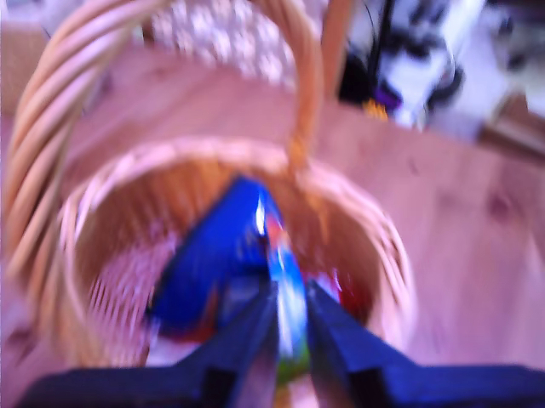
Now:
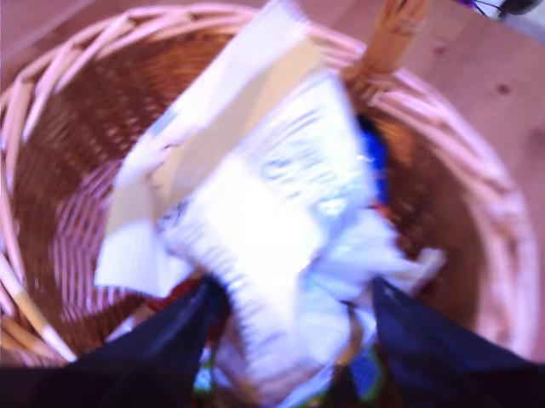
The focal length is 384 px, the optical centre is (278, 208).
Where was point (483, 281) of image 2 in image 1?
[382, 283]
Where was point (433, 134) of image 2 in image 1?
[341, 201]
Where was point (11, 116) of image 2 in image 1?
[66, 225]
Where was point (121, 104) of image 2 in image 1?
[130, 215]
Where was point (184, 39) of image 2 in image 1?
[173, 166]
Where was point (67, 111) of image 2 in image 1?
[96, 222]
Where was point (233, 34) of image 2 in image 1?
[205, 159]
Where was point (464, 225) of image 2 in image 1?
[370, 254]
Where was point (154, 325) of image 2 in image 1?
on the gripper
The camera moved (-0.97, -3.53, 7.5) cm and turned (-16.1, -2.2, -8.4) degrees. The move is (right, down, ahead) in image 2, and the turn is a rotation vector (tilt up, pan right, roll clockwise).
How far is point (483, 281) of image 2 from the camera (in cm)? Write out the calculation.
Same point in image 1: (382, 283)
Lens distortion: small
Without the rotation = (382, 283) rotated by (16.1, 2.2, 8.4) degrees = (392, 190)
Shift in x = 392 - 483 = -91 px
Pixels from centre = 392 - 278 = 114 px
Depth = (focal length * move right - pixels from centre * move ahead) / shift = (384 * (-0.97) - 114 * 7.5) / (-91) = (-372.48 - 855) / (-91) = -1227.48 / (-91) = 13.5 cm
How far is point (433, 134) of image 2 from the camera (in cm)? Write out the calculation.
Same point in image 1: (341, 201)
Lens distortion: small
Without the rotation = (341, 201) rotated by (16.1, 2.2, 8.4) degrees = (368, 101)
Shift in x = 368 - 433 = -65 px
Pixels from centre = 368 - 278 = 90 px
Depth = (focal length * move right - pixels from centre * move ahead) / shift = (384 * (-0.97) - 90 * 7.5) / (-65) = (-372.48 - 675) / (-65) = -1047.48 / (-65) = 16.1 cm
